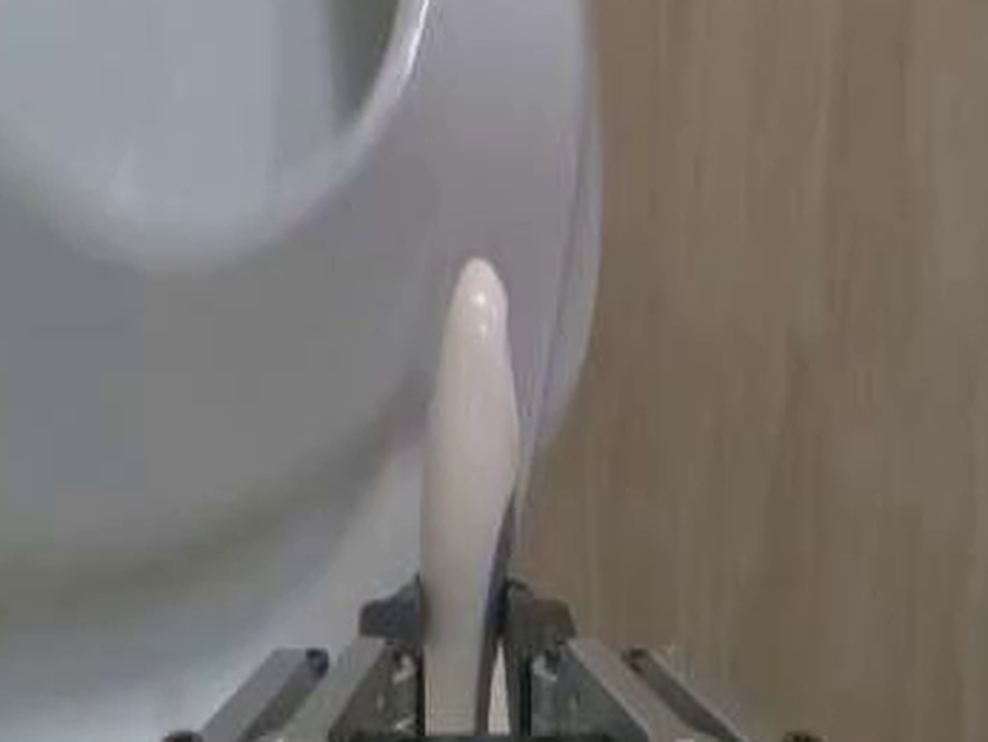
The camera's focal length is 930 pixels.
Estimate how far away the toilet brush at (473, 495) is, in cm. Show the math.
Real span: about 1.9 cm
Edges: (425, 493), (516, 498)
Span in the image = sqrt((516 - 425)^2 + (498 - 493)^2) = 91 px
Distance from the camera = focal length * real span / span in the image = 930 * 1.9 / 91 = 19.4 cm
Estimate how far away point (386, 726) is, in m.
0.151
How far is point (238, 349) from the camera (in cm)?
26.2
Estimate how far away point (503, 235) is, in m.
0.334
